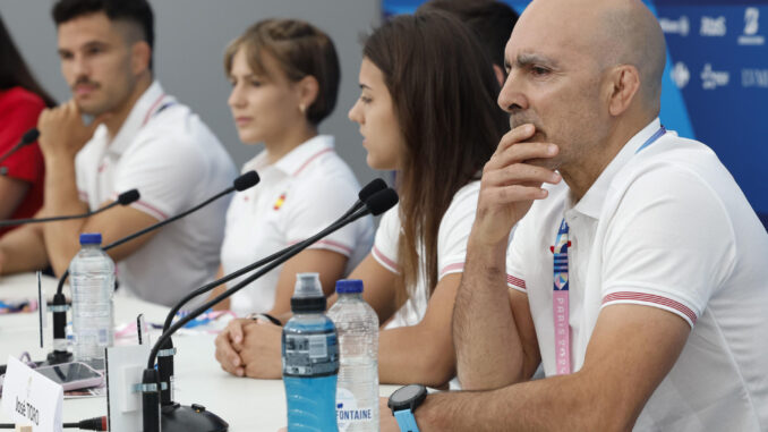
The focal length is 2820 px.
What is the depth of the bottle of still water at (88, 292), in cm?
452.3
